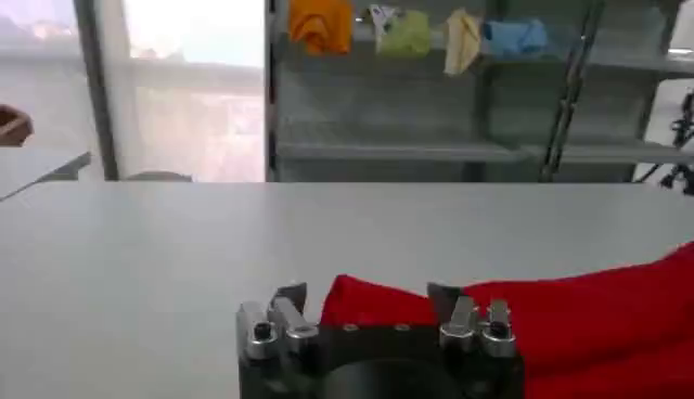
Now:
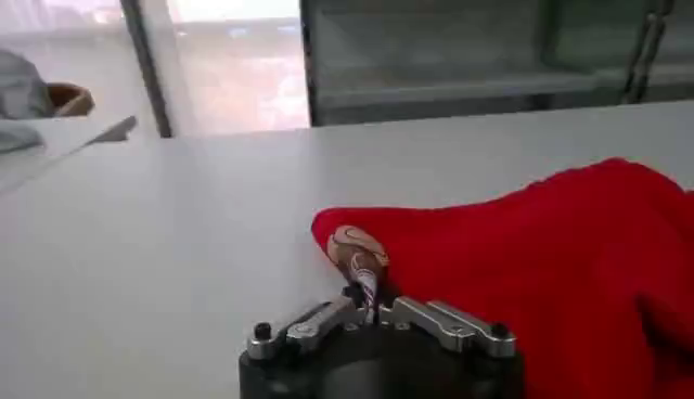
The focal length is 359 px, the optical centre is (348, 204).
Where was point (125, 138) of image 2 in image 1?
[76, 176]
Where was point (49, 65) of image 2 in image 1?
out of view
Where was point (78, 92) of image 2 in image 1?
[18, 117]
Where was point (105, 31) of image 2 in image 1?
[56, 56]
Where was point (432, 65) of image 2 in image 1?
[383, 125]
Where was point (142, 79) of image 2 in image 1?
[91, 108]
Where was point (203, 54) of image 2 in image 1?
[161, 91]
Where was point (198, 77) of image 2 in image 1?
[153, 112]
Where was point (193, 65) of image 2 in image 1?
[149, 100]
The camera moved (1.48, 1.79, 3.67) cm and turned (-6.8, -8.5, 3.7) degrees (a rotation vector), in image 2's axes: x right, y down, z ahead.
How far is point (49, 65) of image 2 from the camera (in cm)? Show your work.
Same point in image 1: out of view, so can't triangulate
Depth by eye ≈ 151.2 cm
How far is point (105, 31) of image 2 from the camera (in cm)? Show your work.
Same point in image 1: (56, 56)
Lens distortion: small
With the camera's turn undone = (56, 56) rotated by (6.8, 8.5, -3.7) degrees = (114, 39)
Parallax in x = 114 − 105 = 9 px, too small to triangulate
Depth by eye ≈ 146.4 cm
